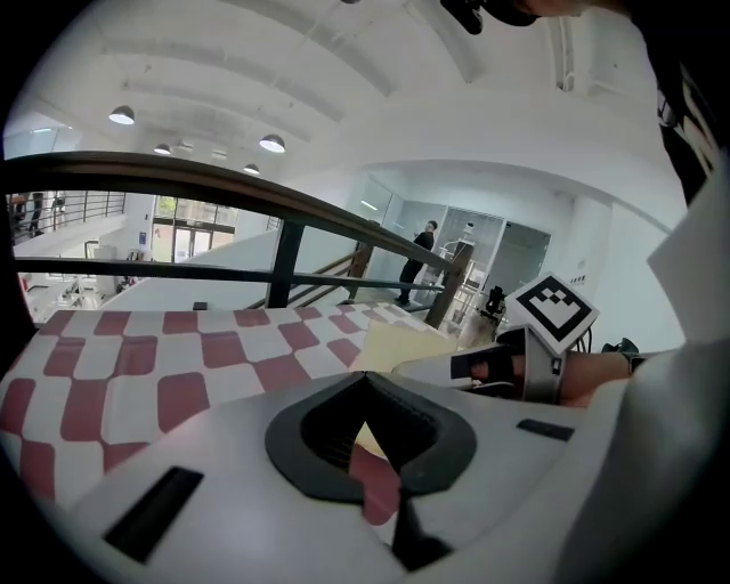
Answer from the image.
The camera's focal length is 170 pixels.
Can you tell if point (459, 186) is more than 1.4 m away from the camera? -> Yes.
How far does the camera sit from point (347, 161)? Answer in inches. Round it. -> 105 in.
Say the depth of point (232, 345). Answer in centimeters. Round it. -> 23 cm.
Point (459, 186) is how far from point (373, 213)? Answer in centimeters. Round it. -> 192 cm.
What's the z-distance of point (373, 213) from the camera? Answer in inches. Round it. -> 145 in.
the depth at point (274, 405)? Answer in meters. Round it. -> 0.06 m.
